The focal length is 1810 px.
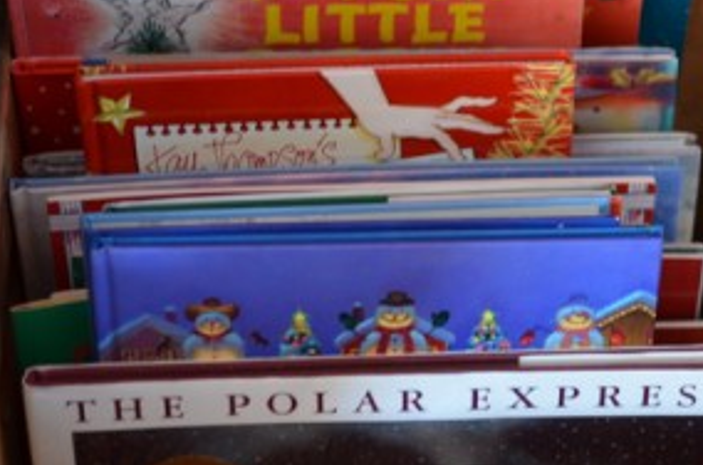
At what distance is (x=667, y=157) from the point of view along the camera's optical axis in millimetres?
1068

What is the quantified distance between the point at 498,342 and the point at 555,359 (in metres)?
0.07

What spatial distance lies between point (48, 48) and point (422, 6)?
22 centimetres

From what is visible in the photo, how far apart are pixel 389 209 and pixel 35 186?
0.66 feet

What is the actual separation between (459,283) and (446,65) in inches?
5.1

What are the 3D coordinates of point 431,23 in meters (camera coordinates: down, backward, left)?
(-0.12, -1.08, -0.05)

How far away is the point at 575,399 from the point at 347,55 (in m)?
0.24

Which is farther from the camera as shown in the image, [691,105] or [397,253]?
[691,105]

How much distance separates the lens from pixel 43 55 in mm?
1071

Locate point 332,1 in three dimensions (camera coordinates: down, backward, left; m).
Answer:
(-0.14, -1.07, 0.01)

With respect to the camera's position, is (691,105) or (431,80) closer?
(431,80)

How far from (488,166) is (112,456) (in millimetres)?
266

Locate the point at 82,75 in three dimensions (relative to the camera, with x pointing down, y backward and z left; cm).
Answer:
(-9, -104, 15)

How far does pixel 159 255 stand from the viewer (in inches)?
39.1

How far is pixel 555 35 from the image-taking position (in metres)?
1.09

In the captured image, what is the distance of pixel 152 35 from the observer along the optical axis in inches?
42.5

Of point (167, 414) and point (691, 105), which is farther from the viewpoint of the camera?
point (691, 105)

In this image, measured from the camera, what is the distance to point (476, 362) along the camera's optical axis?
98 cm

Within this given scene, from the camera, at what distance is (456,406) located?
1002mm

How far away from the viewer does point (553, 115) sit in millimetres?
1067

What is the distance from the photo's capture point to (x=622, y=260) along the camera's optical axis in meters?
1.00
